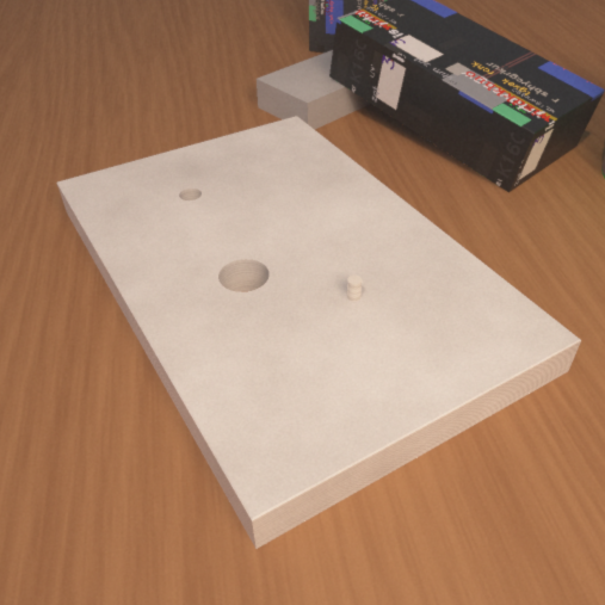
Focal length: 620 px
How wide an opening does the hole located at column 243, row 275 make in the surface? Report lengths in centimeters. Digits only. 2
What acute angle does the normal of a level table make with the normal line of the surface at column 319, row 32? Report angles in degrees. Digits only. 90
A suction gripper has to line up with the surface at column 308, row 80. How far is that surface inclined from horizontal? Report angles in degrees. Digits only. 0
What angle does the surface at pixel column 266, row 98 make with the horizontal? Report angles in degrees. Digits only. 90
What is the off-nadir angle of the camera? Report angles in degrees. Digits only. 47
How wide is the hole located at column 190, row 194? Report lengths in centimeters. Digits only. 1
